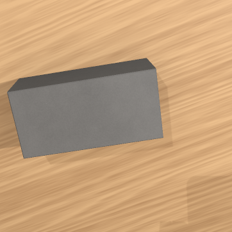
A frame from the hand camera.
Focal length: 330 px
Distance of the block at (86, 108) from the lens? 20.2 cm.
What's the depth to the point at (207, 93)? 24.2 cm.
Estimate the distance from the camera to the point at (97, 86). 19.7 cm.
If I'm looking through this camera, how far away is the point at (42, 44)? 22.2 cm.
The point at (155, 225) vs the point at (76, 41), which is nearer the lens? The point at (76, 41).
